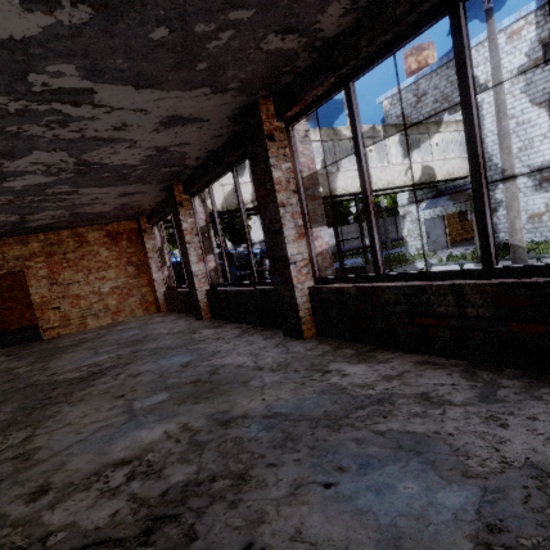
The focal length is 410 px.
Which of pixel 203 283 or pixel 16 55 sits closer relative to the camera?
pixel 16 55

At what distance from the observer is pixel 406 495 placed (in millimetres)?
1926

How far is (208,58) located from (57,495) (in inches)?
155

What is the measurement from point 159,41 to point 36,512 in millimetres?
3692

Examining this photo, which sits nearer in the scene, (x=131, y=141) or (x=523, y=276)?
(x=523, y=276)

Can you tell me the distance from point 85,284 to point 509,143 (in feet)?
47.4

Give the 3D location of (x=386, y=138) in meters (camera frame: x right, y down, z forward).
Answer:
(5.59, -6.82, 21.49)

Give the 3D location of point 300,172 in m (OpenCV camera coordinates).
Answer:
(0.32, -1.32, 5.55)

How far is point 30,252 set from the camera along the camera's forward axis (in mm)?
12410

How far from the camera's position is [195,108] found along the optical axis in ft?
17.4

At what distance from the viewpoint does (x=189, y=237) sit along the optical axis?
952 centimetres

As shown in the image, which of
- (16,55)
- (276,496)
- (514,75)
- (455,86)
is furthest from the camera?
(455,86)

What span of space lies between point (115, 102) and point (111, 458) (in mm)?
3698

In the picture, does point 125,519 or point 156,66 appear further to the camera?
point 156,66

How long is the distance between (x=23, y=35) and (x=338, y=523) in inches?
153

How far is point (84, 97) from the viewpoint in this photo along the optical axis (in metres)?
4.35

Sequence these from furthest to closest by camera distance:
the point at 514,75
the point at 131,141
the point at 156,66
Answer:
the point at 514,75 > the point at 131,141 > the point at 156,66

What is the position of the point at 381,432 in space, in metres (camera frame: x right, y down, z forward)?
(0.68, 1.02, 2.60)

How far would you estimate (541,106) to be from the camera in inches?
825

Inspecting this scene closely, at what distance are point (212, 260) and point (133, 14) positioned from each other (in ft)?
22.1

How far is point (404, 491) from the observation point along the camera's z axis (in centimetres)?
196

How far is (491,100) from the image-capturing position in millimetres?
23043

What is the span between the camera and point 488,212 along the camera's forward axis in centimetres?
335
